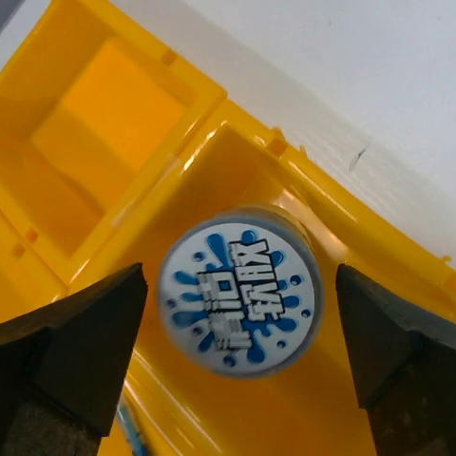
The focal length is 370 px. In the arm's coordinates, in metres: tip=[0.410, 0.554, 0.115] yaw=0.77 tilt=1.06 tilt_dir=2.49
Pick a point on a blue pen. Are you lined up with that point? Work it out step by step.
Blue pen: at (124, 415)
Where the gripper would land if lowered straight down: (239, 273)
Offset right in the picture ~ -0.098 m
Offset up in the picture ~ -0.086 m
Picture right, in the arm's axes = (cos(yaw), sin(yaw)) = (cos(0.77), sin(0.77)) = (0.718, 0.696)
Picture up, in the arm's axes = (-sin(yaw), cos(yaw)) = (-0.696, 0.718)
Move = offset right * picture right + offset up * picture up = -0.098 * (0.718, 0.696) + (-0.086) * (-0.696, 0.718) = (-0.011, -0.130) m
Target = tip + move = (0.410, 0.554) + (-0.011, -0.130) = (0.399, 0.424) m
Distance to move = sqrt((-0.011)**2 + (-0.130)**2) = 0.130 m
Lined up (within 0.02 m)? 0.130 >= 0.02, so no
